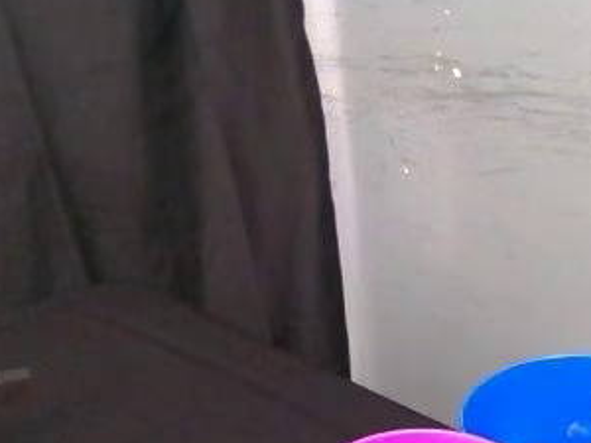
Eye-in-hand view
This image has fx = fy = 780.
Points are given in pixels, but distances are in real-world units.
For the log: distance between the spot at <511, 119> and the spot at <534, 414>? approx 57.3 cm
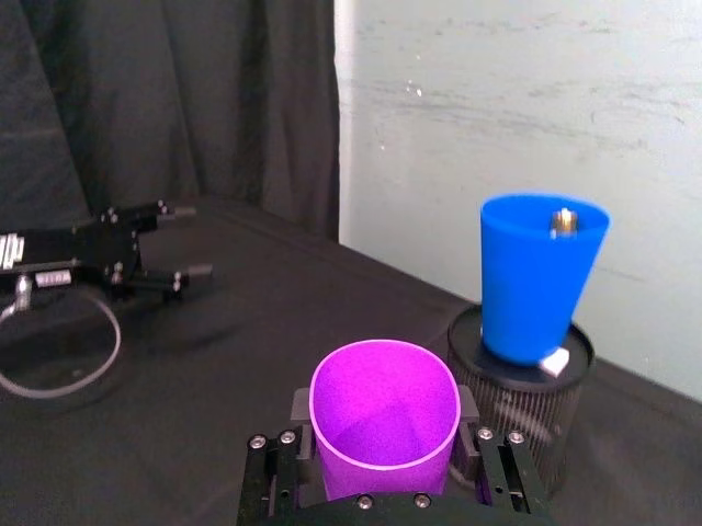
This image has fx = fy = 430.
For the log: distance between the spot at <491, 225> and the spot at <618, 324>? approx 58.3 cm
